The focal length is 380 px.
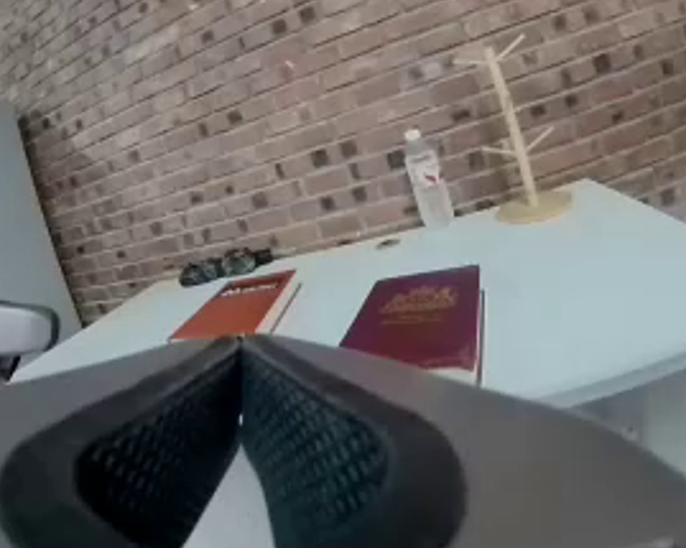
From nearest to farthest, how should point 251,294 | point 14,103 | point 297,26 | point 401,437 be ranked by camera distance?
point 401,437
point 251,294
point 297,26
point 14,103

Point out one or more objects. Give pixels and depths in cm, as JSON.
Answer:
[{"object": "orange-red book", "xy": [243, 304], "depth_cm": 70.5}, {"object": "maroon book", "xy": [422, 319], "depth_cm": 47.8}]

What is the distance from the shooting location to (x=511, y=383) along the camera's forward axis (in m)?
0.405

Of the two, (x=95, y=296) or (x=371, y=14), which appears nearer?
(x=371, y=14)

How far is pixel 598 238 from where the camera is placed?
1.956 ft

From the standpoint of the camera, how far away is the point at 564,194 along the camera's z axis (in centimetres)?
77.4

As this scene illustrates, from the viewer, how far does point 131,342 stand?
75.7 centimetres

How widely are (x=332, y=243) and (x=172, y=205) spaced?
1.587 feet

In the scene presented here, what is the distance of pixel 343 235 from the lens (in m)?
1.007

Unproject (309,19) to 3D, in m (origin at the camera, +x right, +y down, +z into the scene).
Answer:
(-0.056, -0.608, 0.798)

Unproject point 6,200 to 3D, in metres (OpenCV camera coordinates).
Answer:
(-1.064, -0.169, 0.930)

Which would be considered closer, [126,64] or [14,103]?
[126,64]

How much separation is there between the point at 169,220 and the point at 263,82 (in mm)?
504

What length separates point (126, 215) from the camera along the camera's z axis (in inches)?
42.81

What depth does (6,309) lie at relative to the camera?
14.2 centimetres

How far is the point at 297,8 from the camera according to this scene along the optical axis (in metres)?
0.790

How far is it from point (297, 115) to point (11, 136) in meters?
1.009

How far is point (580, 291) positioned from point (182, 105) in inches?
38.65
